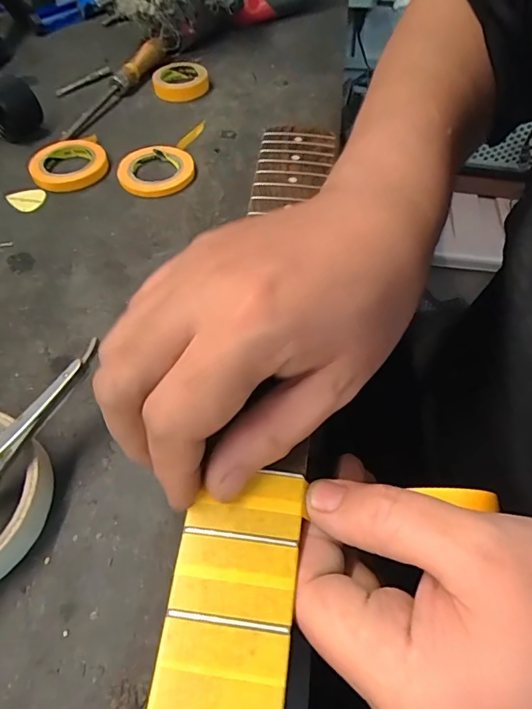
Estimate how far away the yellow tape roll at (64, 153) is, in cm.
35.5
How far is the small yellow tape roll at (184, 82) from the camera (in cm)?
42.9
